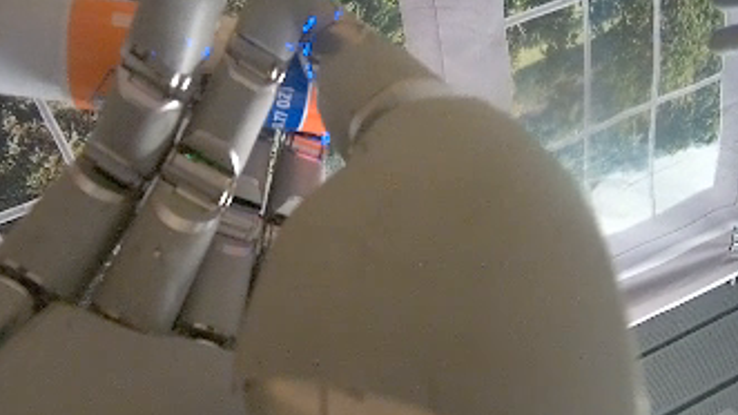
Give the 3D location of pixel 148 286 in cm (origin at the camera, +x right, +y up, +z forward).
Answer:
(-4.2, -1.4, 8.9)

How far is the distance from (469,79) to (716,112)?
482 mm

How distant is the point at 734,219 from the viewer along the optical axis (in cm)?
103.7

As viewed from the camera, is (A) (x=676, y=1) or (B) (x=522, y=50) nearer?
(B) (x=522, y=50)

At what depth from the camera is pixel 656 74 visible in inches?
33.47

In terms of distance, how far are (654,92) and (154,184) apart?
92.0cm

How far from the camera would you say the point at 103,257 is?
8.9 cm

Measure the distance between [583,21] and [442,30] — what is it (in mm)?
224

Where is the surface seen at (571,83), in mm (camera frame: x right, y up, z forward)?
(293, 169, 794)

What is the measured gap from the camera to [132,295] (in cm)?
8.7

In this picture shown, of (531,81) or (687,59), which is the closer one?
(531,81)

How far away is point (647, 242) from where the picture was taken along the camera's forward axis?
0.98 meters

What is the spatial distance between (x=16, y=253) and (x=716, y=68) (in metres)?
1.04

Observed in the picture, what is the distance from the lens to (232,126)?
3.97 inches

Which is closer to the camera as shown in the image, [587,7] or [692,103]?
[587,7]

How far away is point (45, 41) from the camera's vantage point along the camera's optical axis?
0.10 metres

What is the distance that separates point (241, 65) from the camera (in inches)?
4.01

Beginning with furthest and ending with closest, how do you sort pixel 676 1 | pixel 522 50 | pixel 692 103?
pixel 692 103
pixel 676 1
pixel 522 50

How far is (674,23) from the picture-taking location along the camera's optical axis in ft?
2.73

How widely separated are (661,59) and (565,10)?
0.667 ft

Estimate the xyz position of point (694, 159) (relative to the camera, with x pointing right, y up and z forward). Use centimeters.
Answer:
(54.9, 7.5, 94.5)

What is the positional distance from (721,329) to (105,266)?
2.12 meters

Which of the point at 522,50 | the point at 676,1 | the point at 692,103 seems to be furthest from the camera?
the point at 692,103
